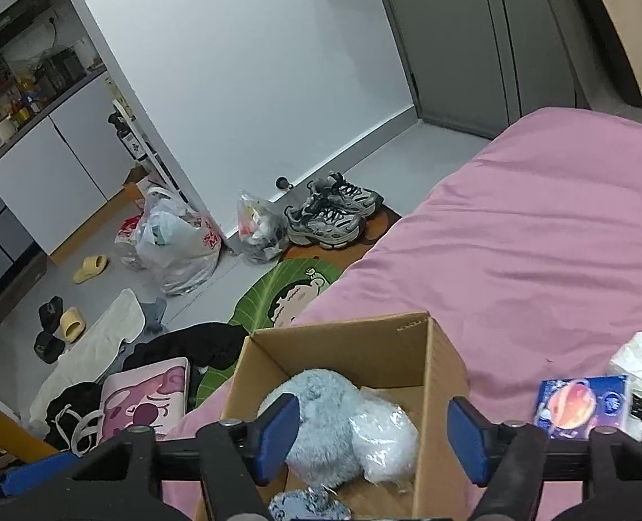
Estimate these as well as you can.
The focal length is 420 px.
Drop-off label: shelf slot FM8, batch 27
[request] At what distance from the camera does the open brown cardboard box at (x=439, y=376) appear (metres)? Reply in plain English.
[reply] The depth of the open brown cardboard box at (x=439, y=376) is 0.25 m.
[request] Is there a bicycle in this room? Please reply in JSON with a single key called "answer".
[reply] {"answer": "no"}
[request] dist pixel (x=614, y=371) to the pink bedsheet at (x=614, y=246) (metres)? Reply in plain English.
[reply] Pixel (x=614, y=371) and the pink bedsheet at (x=614, y=246) sit about 0.15 m from each other.
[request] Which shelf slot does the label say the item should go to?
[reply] The label says it should go to shelf slot FM8.
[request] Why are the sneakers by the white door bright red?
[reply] They're grey, not red.
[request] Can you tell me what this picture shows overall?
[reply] A cluttered room with robot grippers in front of a pink-covered bed, an open box holding a fluffy item, and shoes, bags and clothes on the floor.
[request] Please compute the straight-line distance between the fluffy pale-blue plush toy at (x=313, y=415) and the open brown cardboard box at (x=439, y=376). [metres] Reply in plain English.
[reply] The distance of the fluffy pale-blue plush toy at (x=313, y=415) from the open brown cardboard box at (x=439, y=376) is about 0.10 m.
